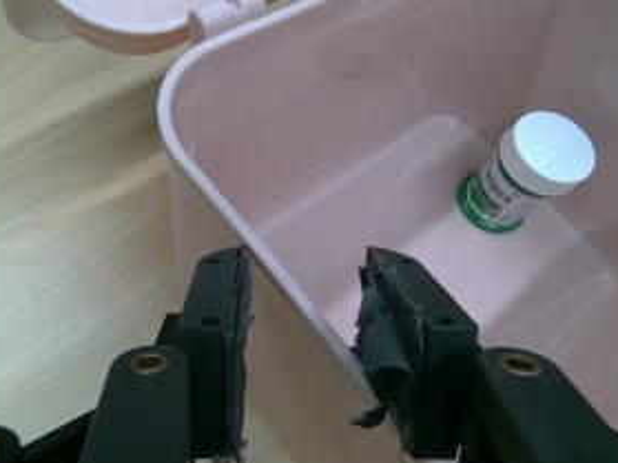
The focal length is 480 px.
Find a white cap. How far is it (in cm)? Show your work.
Position in the image: (546, 149)
Edges: (516, 123), (576, 183)
Apparent span = sqrt((576 - 516)^2 + (183 - 123)^2) = 85 px
True span ≈ 3.8 cm
Depth = focal length * true span / apparent span = 480 * 3.8 / 85 = 21.5 cm
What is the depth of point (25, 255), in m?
0.222
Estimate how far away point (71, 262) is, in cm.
22.4
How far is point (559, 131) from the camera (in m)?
0.223
